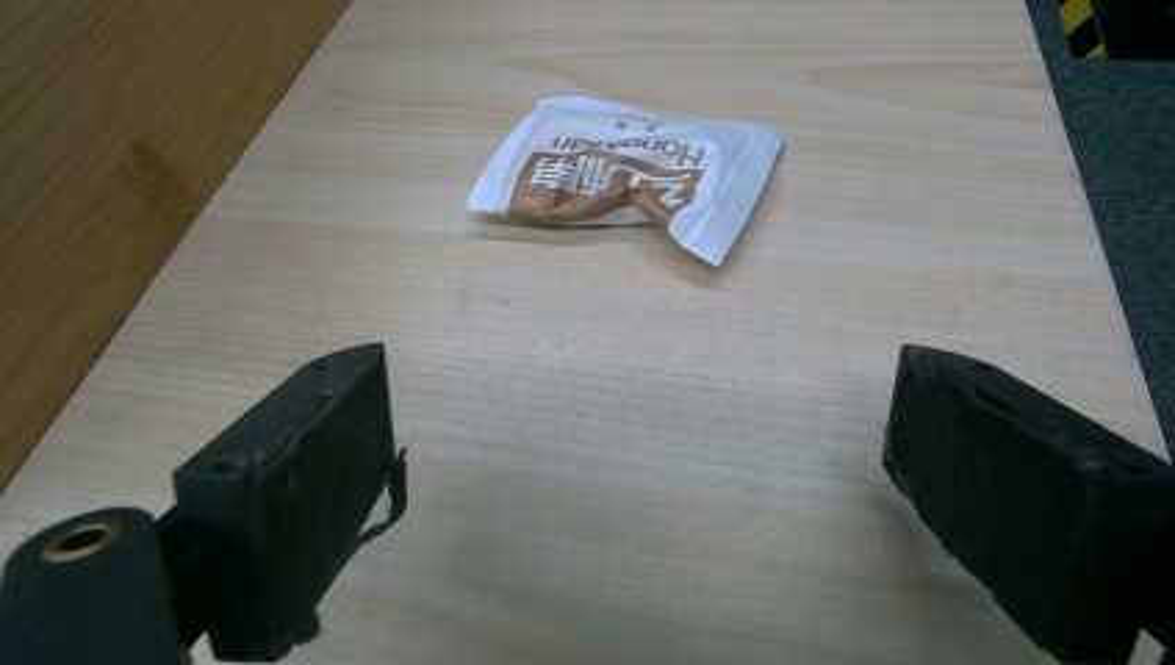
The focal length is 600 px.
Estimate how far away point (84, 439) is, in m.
0.133
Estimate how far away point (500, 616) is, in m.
0.103
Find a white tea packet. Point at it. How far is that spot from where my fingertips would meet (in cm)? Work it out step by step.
Where the fingertips would meet: pixel (634, 367), depth ≈ 11.2 cm
White tea packet: pixel (602, 162), depth ≈ 14.6 cm
Forward = object depth - fingertip depth = 14.6 - 11.2 = 3.4 cm
Right of the fingertips ≈ -0.5 cm
Down from the fingertips ≈ -4.8 cm
Straight-line distance = √(forward² + right² + down²) = √(3.4² + (-0.5)² + (-4.8)²) = 5.9 cm
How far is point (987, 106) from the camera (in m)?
0.152
